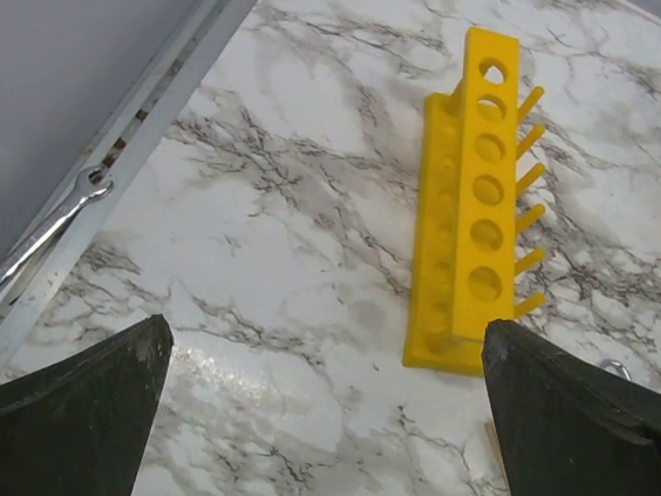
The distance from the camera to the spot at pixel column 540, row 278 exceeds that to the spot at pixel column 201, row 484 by 92 millimeters.
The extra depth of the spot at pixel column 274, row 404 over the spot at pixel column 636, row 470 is 293 millimeters.
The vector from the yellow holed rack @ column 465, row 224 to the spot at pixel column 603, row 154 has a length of 240 millimeters.
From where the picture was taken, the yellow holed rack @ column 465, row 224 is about 330 millimeters away.
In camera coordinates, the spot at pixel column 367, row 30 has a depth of 488 millimeters.
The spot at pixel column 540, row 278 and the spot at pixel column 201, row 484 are 296 millimeters apart.
